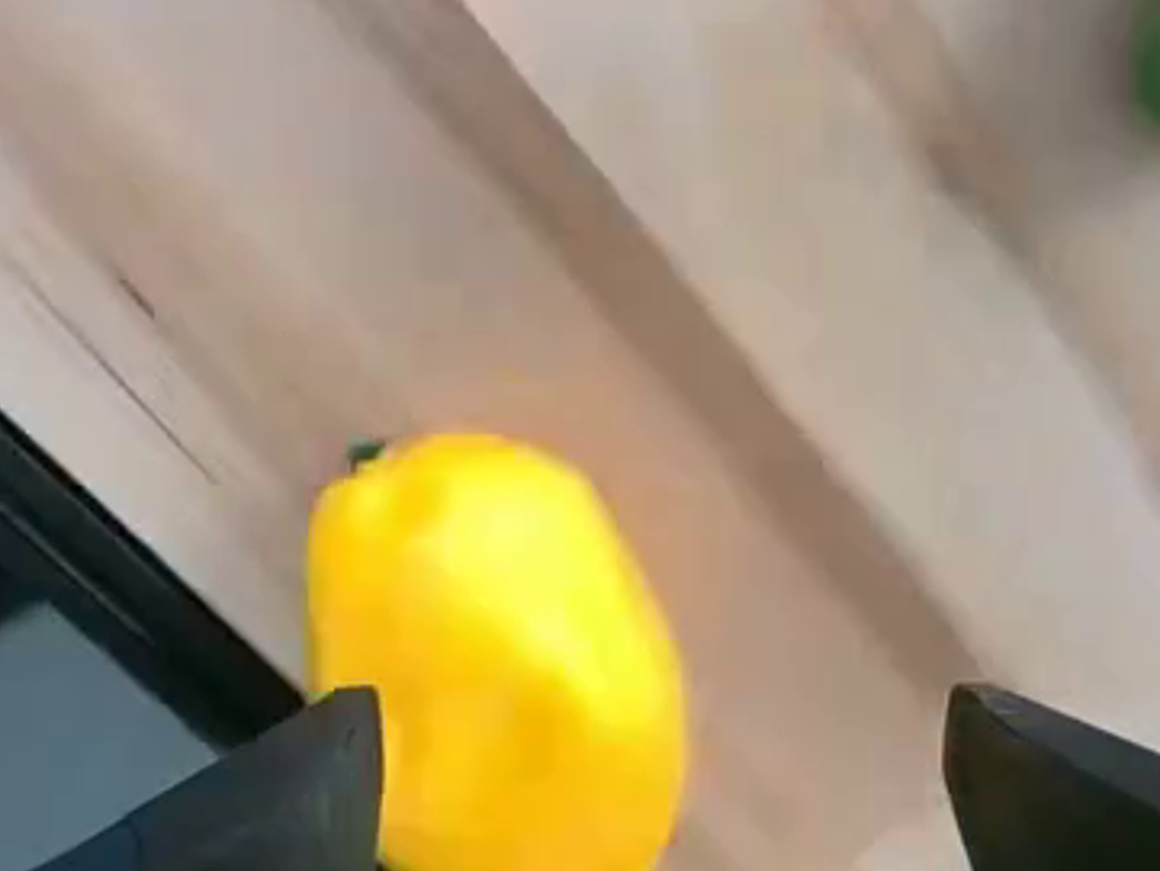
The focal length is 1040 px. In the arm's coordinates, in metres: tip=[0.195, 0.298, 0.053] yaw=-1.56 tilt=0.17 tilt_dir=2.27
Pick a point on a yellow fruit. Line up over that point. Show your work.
Yellow fruit: pixel (499, 673)
Going straight down, the gripper lands at: (703, 501)
Error right in the image: about -0.023 m
Error up in the image: about -0.005 m
Image right, in the arm's axes = (cos(yaw), sin(yaw)) = (cos(-1.56), sin(-1.56)) = (0.011, -1.000)
Image up, in the arm's axes = (-sin(yaw), cos(yaw)) = (1.000, 0.011)
Move = error right * image right + error up * image up = -0.023 * (0.011, -1.000) + (-0.005) * (1.000, 0.011) = (-0.005, 0.023) m
New position = tip + move = (0.195, 0.298) + (-0.005, 0.023) = (0.190, 0.321) m
Length of the move = sqrt((-0.005)^2 + 0.023^2) = 0.024 m
Already lined up (within 0.02 m)? 0.024 >= 0.02, so no
